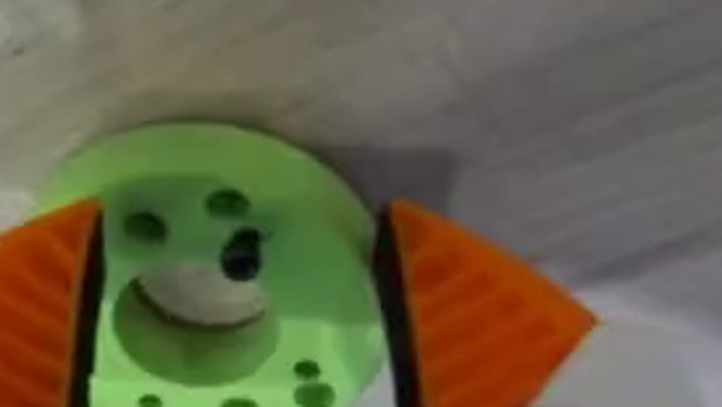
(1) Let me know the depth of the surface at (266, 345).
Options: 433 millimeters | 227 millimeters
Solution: 227 millimeters
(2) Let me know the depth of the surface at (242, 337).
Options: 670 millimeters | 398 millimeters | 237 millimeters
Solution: 237 millimeters
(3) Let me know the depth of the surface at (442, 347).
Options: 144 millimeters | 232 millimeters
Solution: 144 millimeters
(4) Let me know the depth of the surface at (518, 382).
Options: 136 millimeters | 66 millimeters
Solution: 136 millimeters
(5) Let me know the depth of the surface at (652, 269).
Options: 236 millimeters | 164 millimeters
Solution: 236 millimeters
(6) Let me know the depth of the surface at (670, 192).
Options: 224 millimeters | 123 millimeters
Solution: 224 millimeters
